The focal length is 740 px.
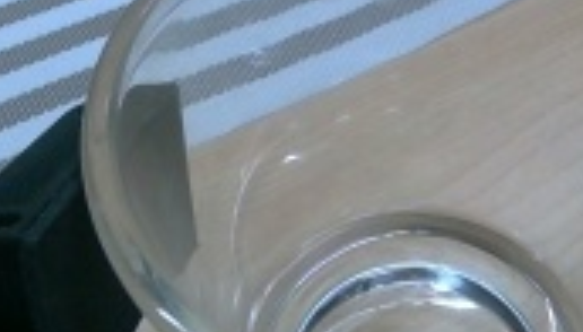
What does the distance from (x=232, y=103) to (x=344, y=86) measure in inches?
1.00

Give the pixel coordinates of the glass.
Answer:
[449, 194]

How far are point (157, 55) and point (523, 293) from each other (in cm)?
9.4

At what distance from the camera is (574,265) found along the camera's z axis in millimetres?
134

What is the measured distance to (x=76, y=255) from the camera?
7.6 cm

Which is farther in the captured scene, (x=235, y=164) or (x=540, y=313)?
(x=540, y=313)

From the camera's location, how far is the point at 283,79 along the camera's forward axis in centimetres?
12.0

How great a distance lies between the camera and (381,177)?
148mm

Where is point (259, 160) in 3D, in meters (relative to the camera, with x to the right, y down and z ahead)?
(-0.005, -0.001, 0.129)

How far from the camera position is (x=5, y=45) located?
245mm

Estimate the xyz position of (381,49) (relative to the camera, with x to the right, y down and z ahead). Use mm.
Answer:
(16, -20, 125)

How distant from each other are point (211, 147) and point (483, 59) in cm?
4.9

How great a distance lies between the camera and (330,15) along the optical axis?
0.380 ft

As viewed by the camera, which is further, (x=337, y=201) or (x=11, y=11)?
(x=11, y=11)

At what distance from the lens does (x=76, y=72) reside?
0.235 m

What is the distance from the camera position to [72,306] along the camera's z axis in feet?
0.251

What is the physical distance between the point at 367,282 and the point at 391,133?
3.5 centimetres

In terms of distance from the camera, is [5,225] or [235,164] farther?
[235,164]
